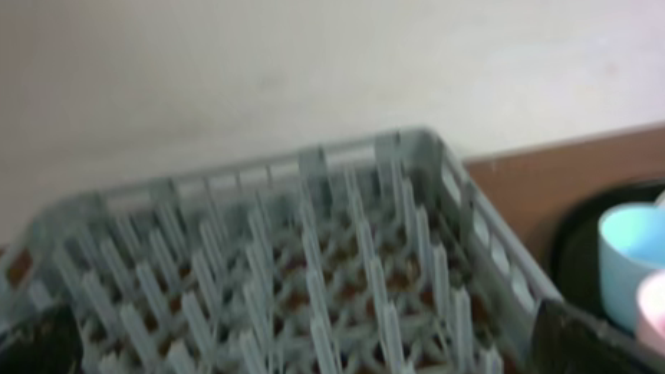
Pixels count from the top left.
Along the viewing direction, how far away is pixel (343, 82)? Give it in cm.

60.6 cm

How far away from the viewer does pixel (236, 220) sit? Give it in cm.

58.3 cm

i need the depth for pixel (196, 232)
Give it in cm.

57.4 cm

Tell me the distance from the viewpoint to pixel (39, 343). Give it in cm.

8.1 cm

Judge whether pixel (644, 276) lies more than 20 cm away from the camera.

Yes

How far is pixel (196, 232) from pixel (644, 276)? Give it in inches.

17.9 in

